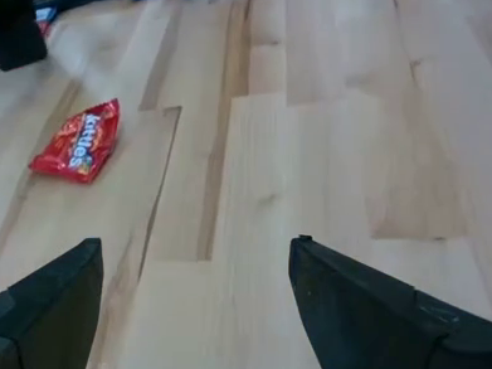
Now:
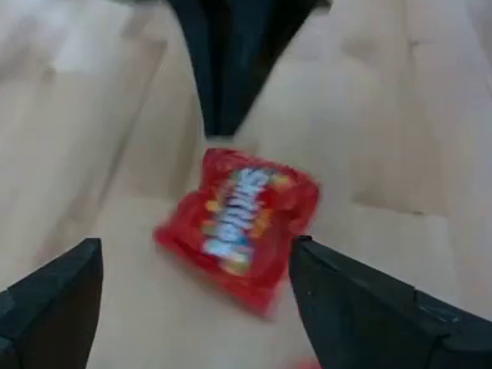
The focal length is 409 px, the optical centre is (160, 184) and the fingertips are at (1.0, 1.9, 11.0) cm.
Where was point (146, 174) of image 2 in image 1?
[175, 239]
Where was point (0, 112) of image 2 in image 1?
[43, 201]
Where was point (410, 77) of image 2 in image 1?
[416, 98]
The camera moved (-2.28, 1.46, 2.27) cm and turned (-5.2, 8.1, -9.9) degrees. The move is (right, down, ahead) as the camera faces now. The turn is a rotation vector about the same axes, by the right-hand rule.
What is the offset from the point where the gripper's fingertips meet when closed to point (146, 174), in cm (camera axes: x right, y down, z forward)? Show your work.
Match in image 1: (175, 239)
Lens distortion: small
Without the rotation = (175, 239) rotated by (5.2, -8.1, 9.9) degrees = (111, 199)
Shift in x = 111 - 146 = -35 px
Pixels from centre = 111 - 160 = -49 px
Depth = (focal length * move right - pixels from centre * move ahead) / shift = (409 * (-2.28) - (-49) * 2.27) / (-35) = (-932.52 - (-111.23)) / (-35) = -821.29 / (-35) = 23.5 cm
Right of the camera = (x - centre x) * depth / focal length = (146 - 160) * 23.5 / 409 = -0.8 cm
Down from the camera = (y - centre y) * depth / focal length = (174 - 184) * 23.5 / 409 = -0.6 cm
Offset = (right, down, depth) - fingertips = (-0.8, -0.6, 23.5) - (1.0, 1.9, 11.0) = (-1.8, -2.5, 12.5) cm
Between the fingers? no
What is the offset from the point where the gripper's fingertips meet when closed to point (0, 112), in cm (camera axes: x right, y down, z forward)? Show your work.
Match in image 1: (43, 201)
Lens distortion: small
Without the rotation = (43, 201) rotated by (5.2, -8.1, 9.9) degrees = (-21, 137)
Shift in y = 137 - 112 = 25 px
Pixels from centre = 137 - 184 = -47 px
Depth = (focal length * move down - pixels from centre * move ahead) / shift = (409 * 1.46 - (-47) * 2.27) / 25 = (597.14 - (-106.69)) / 25 = 703.83 / 25 = 28.2 cm
Right of the camera = (x - centre x) * depth / focal length = (0 - 160) * 28.2 / 409 = -11.0 cm
Down from the camera = (y - centre y) * depth / focal length = (112 - 184) * 28.2 / 409 = -5.0 cm
Offset = (right, down, depth) - fingertips = (-11.0, -5.0, 28.2) - (1.0, 1.9, 11.0) = (-12.0, -6.9, 17.2) cm
Between the fingers? no
